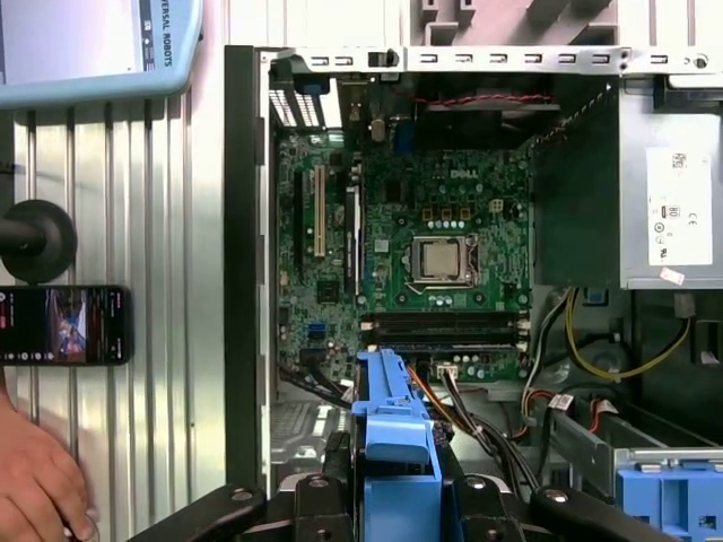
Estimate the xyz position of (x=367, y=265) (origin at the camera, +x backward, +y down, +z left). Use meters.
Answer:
(-0.432, -0.010, -0.006)

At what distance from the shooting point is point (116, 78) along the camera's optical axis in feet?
1.360

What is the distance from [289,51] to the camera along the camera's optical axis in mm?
280

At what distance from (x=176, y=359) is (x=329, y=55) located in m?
0.327

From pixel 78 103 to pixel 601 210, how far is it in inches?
18.74

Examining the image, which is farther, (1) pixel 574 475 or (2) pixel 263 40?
(2) pixel 263 40

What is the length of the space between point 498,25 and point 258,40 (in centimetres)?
24.2

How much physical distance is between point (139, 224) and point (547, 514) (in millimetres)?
453

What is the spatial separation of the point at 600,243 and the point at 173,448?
0.435 meters

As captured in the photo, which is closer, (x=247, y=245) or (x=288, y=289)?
(x=247, y=245)

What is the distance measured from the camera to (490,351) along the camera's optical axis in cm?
42.9

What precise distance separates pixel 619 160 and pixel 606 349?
221 mm

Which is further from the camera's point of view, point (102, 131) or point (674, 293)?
point (102, 131)

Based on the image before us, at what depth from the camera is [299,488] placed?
105mm

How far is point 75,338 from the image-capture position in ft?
1.432

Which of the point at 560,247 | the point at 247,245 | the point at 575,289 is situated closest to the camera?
the point at 247,245

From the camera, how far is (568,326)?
0.409 metres

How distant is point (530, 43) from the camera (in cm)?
44.3

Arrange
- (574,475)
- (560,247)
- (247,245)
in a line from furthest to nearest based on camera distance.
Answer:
(560,247)
(574,475)
(247,245)

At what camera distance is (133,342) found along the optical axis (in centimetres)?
45.1

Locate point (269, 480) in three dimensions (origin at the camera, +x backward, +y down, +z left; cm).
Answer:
(-28.4, 13.0, 5.9)

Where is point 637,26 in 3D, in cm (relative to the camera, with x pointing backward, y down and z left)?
(-45.1, -25.5, -28.2)

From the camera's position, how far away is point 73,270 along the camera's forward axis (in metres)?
0.452
